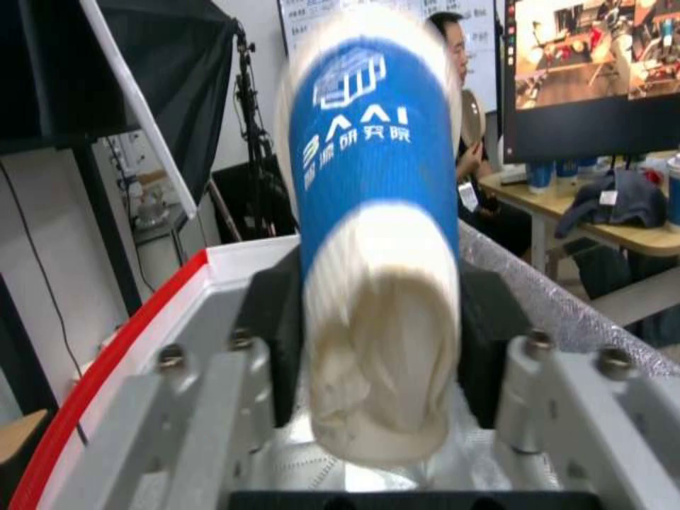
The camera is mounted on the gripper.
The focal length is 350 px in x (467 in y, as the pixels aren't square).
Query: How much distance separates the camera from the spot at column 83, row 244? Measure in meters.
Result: 1.003
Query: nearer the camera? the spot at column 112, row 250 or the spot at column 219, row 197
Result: spot at column 112, row 250
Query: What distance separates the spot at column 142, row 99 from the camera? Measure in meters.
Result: 0.940
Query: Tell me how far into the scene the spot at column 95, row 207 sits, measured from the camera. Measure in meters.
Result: 1.090
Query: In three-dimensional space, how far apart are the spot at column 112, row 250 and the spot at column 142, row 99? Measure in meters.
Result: 0.430
